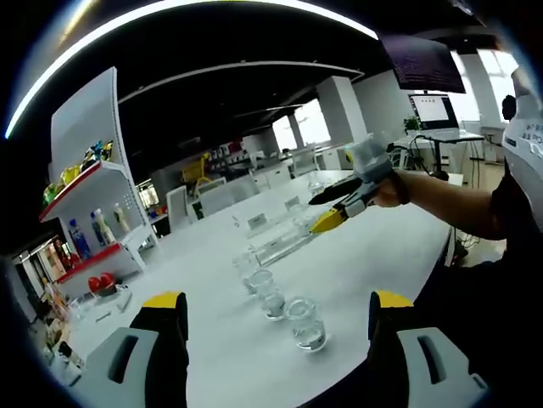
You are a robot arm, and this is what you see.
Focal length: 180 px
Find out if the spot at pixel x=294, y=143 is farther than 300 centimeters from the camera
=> yes
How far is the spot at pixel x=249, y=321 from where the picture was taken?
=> approximately 28.2 centimeters
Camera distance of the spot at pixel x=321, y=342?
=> approximately 18.7 centimeters
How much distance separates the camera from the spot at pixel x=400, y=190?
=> approximately 27.7 centimeters
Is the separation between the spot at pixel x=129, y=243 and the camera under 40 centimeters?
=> no
